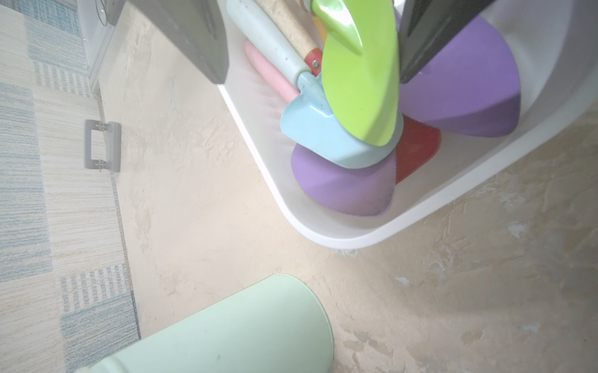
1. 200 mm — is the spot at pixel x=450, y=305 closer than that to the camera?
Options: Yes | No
Yes
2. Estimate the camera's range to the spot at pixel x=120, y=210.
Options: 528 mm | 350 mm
528 mm
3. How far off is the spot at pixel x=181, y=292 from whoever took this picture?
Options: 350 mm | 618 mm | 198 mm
350 mm
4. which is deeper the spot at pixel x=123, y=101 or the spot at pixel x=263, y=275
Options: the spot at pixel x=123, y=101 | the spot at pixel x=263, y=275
the spot at pixel x=123, y=101
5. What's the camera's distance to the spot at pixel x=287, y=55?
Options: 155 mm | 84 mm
155 mm
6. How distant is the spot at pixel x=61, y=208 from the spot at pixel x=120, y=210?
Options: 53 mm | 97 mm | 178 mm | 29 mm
97 mm
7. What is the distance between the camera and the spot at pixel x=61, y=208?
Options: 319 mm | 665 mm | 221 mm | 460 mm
460 mm
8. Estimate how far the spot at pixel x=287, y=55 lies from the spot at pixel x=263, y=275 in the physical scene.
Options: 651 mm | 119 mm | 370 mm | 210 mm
210 mm
